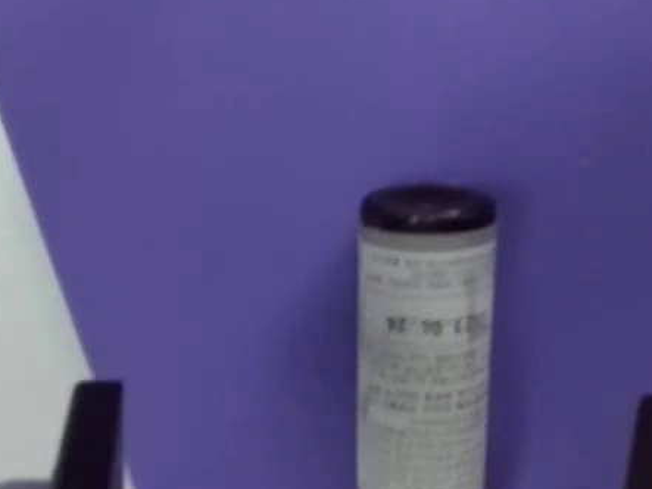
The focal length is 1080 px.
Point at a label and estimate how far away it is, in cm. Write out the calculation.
Pixel: (423, 388)
Edge pixels: (359, 375), (489, 377)
Span in the image = √((489 − 359)² + (377 − 375)²) = 130 px
True span ≈ 2.4 cm
Distance from the camera = focal length × true span ÷ span in the image = 1080 × 2.4 ÷ 130 = 19.9 cm
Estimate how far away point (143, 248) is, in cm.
22.0
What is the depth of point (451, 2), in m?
0.19
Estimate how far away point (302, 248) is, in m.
0.21
